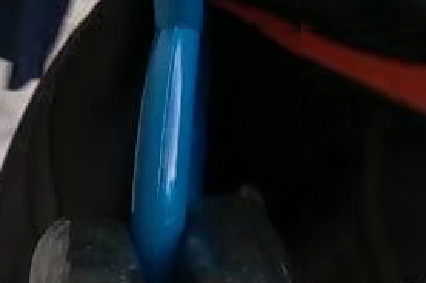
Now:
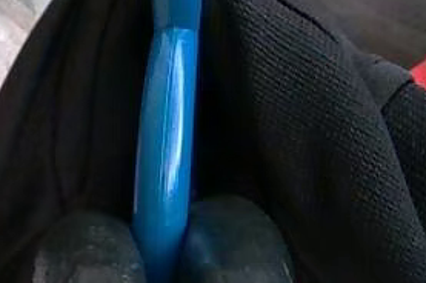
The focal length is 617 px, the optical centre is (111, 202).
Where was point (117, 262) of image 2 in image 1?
on the gripper
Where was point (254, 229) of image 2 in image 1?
on the gripper
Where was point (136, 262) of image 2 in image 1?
on the gripper
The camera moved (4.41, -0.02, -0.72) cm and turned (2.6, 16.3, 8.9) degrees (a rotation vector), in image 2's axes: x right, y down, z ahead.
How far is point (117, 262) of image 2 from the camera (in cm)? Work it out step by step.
In image 1: it moves with the camera, so can't triangulate
Estimated depth ≈ 7.6 cm
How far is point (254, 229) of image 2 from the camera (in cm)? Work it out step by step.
In image 1: it moves with the camera, so can't triangulate
Estimated depth ≈ 8.5 cm
